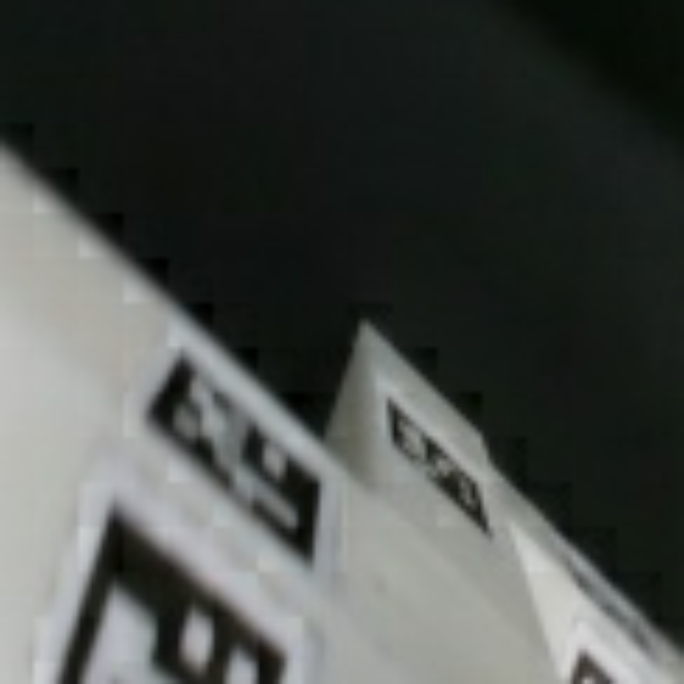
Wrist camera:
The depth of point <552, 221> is 19 centimeters.
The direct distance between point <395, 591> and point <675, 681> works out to 10 centimeters.
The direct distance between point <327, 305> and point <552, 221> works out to 5 centimeters.
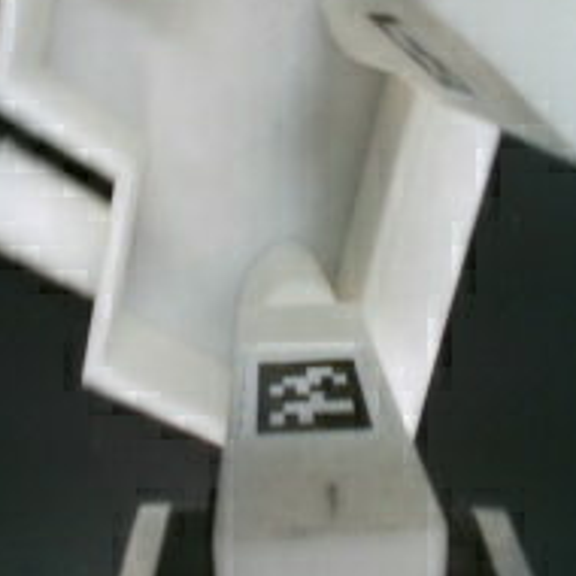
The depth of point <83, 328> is 15 centimeters.
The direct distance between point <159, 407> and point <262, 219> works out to 5 centimeters.
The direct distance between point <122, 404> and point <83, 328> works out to 2 centimeters.
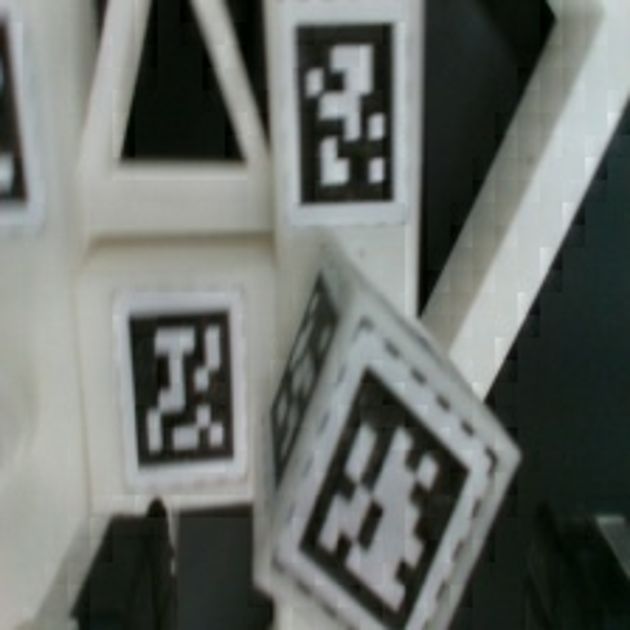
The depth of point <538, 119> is 17 centimeters.
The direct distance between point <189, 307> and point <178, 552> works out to 10 centimeters.
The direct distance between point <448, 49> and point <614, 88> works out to 6 centimeters.
